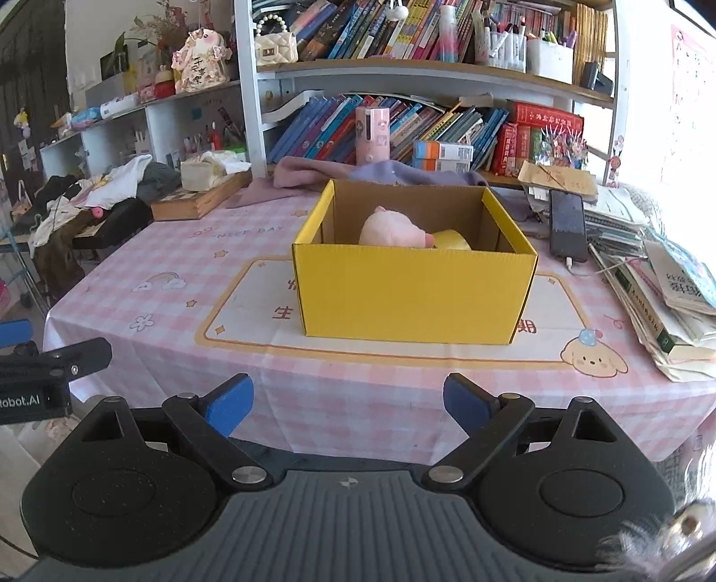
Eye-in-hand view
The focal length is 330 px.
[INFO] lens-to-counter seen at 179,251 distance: 57.9 cm.
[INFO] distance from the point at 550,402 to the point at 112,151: 162.4 cm.
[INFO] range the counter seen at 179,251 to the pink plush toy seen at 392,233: 42.7 cm.
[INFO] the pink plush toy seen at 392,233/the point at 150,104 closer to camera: The pink plush toy seen at 392,233.
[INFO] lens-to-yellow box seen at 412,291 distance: 32.7 cm.
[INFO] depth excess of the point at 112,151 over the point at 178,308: 63.2 cm.
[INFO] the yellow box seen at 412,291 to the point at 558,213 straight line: 42.6 cm.
